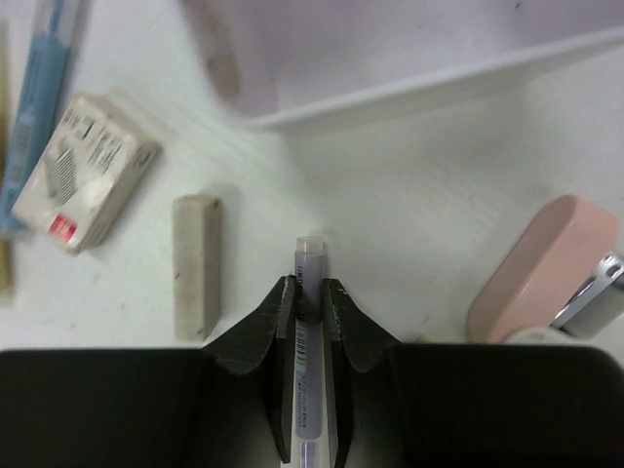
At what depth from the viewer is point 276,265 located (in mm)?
154

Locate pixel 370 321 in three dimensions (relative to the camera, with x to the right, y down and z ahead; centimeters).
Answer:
(1.6, 2.3, 9.8)

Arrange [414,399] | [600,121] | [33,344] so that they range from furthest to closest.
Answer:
[33,344] → [600,121] → [414,399]

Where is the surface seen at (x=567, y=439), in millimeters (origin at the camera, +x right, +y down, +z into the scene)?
(20, 16, 29)

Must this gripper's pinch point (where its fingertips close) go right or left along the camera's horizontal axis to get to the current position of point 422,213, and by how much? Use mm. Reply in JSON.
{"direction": "right", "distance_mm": 43}

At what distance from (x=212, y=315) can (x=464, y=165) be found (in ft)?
0.364

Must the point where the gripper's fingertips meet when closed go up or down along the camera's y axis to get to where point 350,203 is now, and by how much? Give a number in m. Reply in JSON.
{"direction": "up", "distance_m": 0.032}

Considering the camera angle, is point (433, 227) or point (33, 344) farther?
point (33, 344)

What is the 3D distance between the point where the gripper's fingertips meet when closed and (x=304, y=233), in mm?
20

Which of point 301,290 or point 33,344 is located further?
point 33,344

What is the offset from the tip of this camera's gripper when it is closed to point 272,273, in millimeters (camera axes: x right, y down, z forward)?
(-15, -4, 5)

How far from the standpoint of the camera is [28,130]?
14.4 cm

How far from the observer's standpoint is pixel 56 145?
13.7 centimetres

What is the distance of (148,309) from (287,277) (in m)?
0.065

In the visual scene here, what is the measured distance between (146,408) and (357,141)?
0.125 m

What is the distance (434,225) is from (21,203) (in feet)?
0.514

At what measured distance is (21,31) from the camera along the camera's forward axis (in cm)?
14.6

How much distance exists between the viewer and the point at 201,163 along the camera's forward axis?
0.489 feet

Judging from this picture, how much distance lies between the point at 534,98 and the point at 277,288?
4.40 inches

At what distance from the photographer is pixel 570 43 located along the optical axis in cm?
13.0

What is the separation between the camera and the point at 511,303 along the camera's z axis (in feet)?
0.411

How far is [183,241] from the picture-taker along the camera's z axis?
13.7 centimetres

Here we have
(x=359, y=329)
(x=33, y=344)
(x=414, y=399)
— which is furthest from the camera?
(x=33, y=344)

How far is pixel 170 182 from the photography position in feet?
0.497

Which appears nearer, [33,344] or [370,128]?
[370,128]

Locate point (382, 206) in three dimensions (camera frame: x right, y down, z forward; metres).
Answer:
(0.028, -0.010, 0.146)

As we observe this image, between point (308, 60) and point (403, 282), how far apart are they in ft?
0.294
